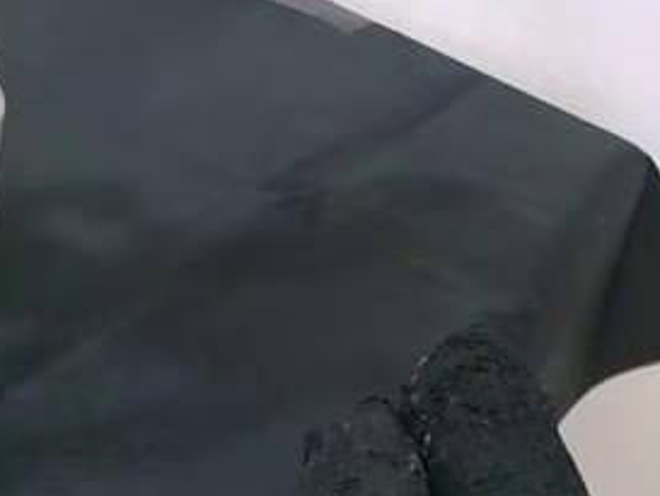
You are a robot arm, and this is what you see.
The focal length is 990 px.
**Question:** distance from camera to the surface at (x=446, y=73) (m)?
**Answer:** 0.523 m from the camera.

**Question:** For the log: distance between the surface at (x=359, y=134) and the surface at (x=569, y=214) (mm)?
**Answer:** Roughly 95 mm in a straight line.

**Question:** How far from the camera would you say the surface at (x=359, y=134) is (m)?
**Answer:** Somewhere near 0.422 m.

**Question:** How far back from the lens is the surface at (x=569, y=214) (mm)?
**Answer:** Roughly 420 mm from the viewpoint.

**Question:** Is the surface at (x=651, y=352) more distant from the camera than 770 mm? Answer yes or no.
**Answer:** No

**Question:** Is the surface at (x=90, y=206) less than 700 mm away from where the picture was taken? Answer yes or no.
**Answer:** Yes

